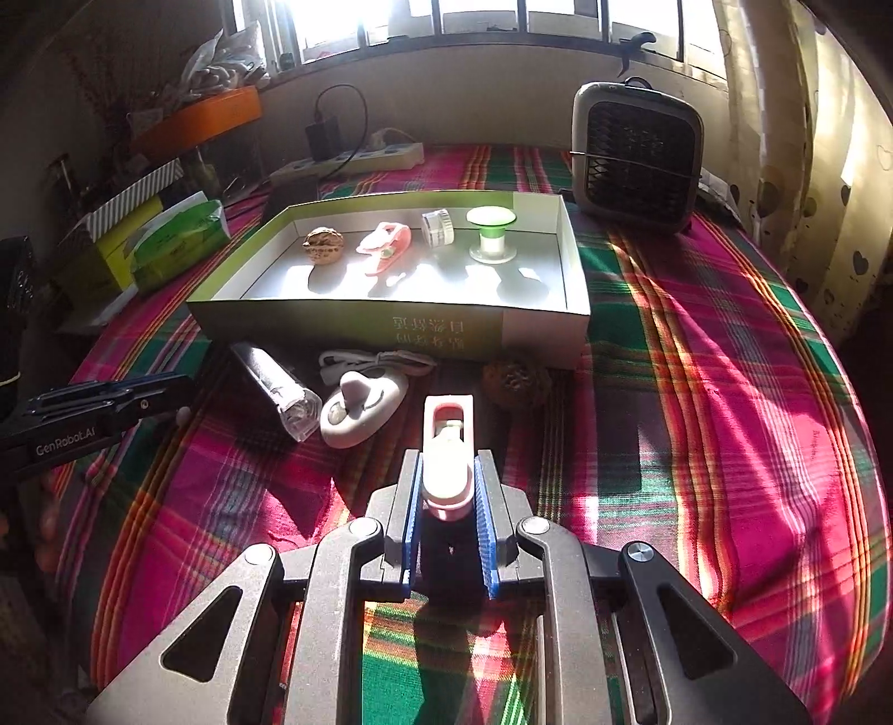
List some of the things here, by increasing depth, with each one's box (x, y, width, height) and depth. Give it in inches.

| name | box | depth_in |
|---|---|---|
| white plastic device | [320, 368, 89, 81] | 5.2 |
| walnut | [482, 358, 69, 54] | 5.3 |
| clear plastic tube | [231, 342, 92, 101] | 5.4 |
| black space heater | [572, 78, 132, 155] | 8.1 |
| green white plastic spool | [467, 206, 50, 59] | 8.1 |
| walnut | [303, 227, 41, 38] | 9.2 |
| green tissue pack | [131, 200, 99, 93] | 11.3 |
| white power strip | [270, 143, 154, 43] | 15.8 |
| black power adapter | [305, 113, 39, 49] | 16.1 |

